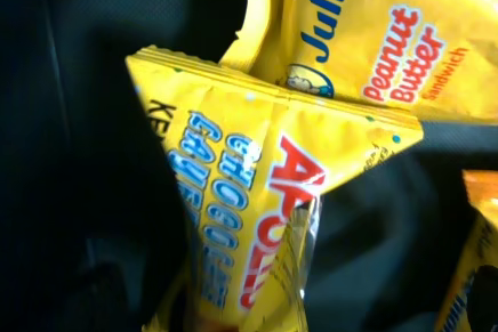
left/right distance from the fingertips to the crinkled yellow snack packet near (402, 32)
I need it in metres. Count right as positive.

0.019

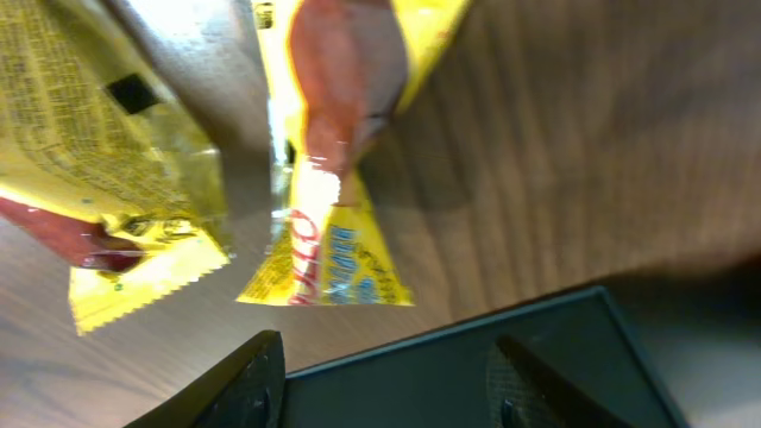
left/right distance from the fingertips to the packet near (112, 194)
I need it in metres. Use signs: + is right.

-0.067

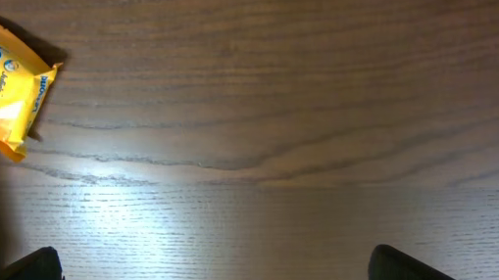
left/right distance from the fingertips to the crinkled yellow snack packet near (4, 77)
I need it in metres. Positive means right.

-0.132

